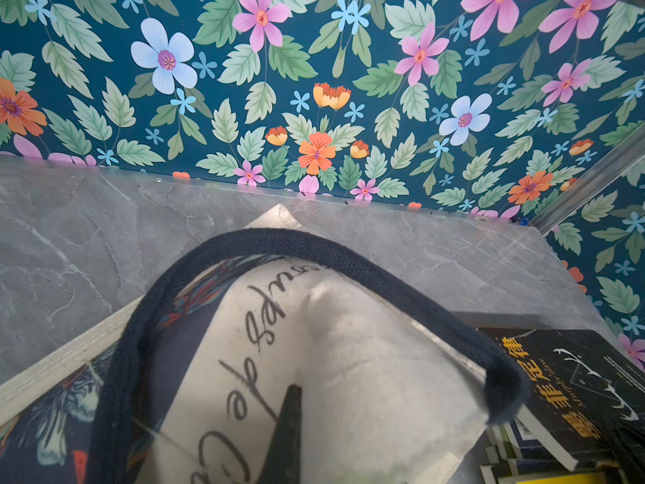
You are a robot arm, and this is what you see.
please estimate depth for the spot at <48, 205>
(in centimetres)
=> 39.6
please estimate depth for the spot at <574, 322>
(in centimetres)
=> 52.3
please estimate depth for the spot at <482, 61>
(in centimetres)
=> 43.4
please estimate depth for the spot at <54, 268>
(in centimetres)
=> 34.2
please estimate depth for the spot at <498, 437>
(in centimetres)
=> 34.7
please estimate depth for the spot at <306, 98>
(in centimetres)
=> 44.3
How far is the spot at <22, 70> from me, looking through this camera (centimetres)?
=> 36.9
